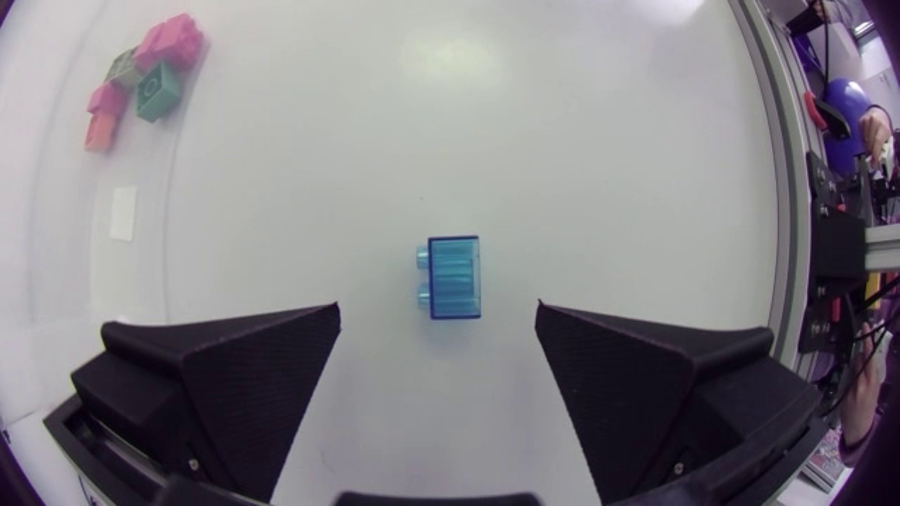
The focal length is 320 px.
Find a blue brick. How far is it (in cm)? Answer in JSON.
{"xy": [456, 276], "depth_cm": 11.8}
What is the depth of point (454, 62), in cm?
15.7
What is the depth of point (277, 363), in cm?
6.7
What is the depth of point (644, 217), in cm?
14.9
